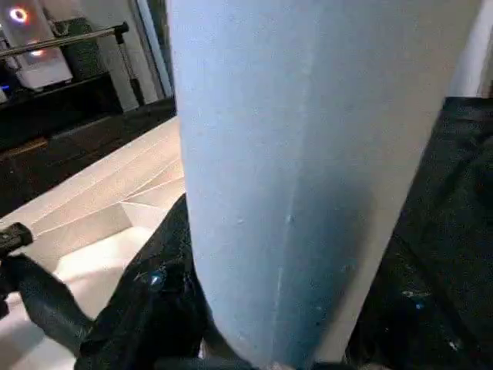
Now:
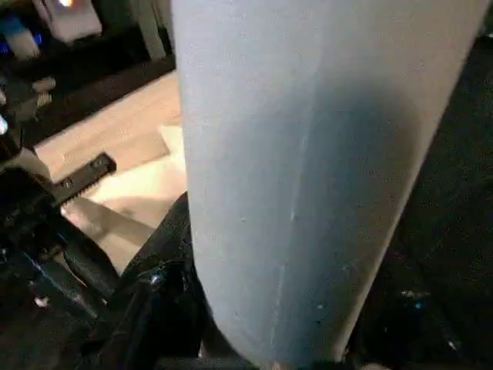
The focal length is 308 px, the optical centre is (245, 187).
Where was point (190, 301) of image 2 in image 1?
on the gripper
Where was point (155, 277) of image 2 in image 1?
on the gripper
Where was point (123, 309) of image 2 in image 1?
on the gripper
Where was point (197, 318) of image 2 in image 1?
on the gripper
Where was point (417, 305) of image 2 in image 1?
on the gripper
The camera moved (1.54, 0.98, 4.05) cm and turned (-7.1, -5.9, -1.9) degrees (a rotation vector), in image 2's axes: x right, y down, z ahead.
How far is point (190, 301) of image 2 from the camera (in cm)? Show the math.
Same point in image 1: it moves with the camera, so can't triangulate
Estimated depth ≈ 7.3 cm
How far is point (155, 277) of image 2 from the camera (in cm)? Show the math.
Same point in image 1: it moves with the camera, so can't triangulate
Estimated depth ≈ 6.9 cm
